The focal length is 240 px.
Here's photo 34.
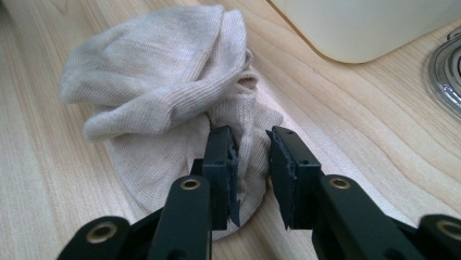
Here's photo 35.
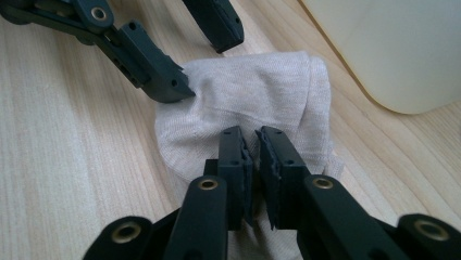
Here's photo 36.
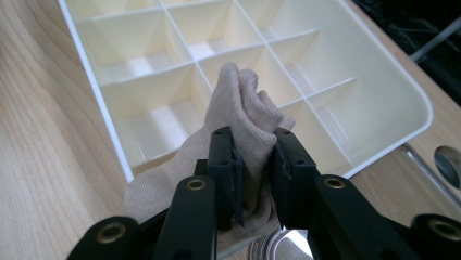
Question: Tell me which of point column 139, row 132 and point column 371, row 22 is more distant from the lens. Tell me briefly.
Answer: Farther: point column 371, row 22

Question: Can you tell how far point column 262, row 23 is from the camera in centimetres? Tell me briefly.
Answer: Roughly 25.9 centimetres.

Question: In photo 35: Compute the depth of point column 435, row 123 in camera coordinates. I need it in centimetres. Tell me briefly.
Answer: That's 14.4 centimetres.

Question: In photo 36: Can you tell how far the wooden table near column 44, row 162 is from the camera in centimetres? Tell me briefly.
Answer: 16.5 centimetres from the camera.

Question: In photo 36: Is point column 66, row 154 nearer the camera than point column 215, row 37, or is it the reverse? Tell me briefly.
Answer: Pretty sure it's point column 66, row 154.

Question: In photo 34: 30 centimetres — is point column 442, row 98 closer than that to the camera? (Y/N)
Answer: Y.

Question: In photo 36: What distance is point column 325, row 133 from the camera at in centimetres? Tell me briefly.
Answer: It's roughly 16.7 centimetres from the lens.

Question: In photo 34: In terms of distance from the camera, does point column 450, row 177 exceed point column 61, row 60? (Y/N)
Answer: N.

